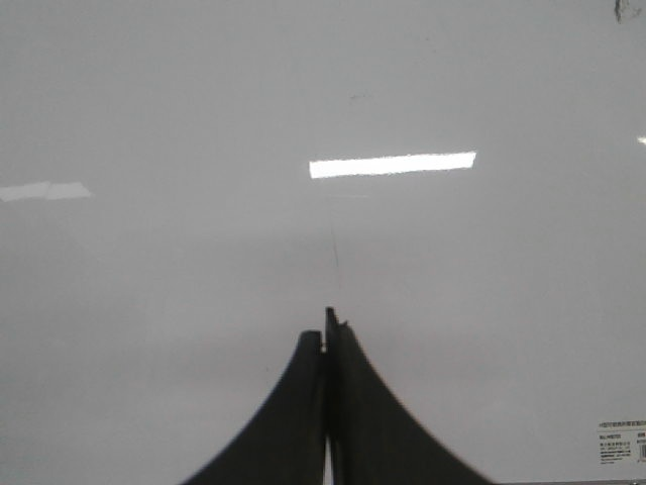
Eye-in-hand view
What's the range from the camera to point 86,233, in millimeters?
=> 322 millimeters
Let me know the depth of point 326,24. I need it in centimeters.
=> 31.2 centimeters
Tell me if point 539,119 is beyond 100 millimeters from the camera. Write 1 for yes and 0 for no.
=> 1
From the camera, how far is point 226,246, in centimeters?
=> 31.6 centimeters
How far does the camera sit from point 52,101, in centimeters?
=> 32.3 centimeters
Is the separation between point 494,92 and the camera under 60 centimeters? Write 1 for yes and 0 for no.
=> 1
